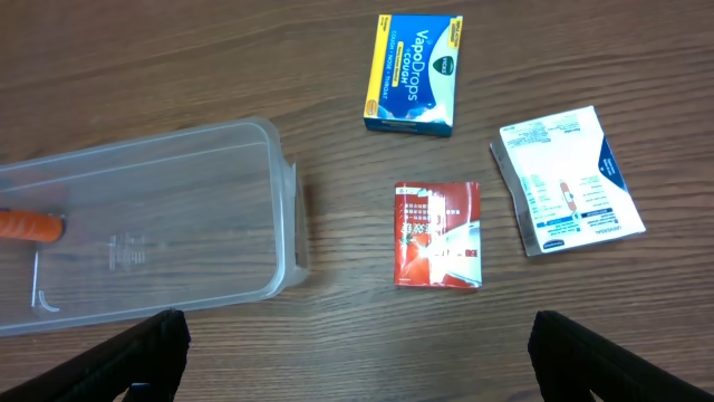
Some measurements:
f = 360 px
Question: How wide should I open the fingers to get around the white box seen at (567, 181)? Use centimeters.
Answer: 8.1 centimetres

Question: I need the width of the red box seen at (438, 235). Use centimeters.
Answer: 6.8 centimetres

Question: Of the red box seen at (438, 235) and the container, which lies nearer to the camera?
Answer: the red box

